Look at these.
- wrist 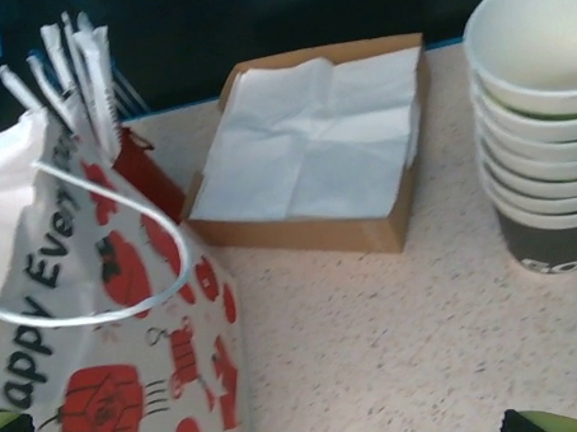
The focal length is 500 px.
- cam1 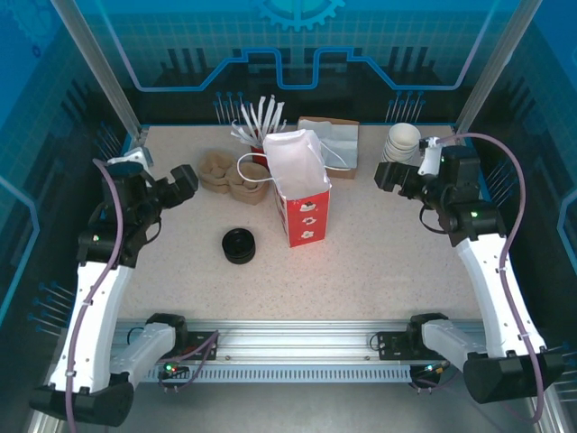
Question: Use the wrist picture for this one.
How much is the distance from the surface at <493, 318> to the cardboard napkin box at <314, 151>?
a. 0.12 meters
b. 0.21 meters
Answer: b

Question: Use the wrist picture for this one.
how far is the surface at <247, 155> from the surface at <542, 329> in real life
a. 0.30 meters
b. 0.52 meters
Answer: a

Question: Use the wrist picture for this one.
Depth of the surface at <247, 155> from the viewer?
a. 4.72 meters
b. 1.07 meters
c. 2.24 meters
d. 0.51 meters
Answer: d

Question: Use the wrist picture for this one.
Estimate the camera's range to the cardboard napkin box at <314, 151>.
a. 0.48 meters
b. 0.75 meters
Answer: a

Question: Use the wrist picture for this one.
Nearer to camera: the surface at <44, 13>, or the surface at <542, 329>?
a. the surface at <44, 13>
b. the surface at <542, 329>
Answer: b

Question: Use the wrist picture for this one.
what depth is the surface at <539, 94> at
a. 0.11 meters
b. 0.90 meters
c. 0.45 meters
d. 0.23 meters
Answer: d

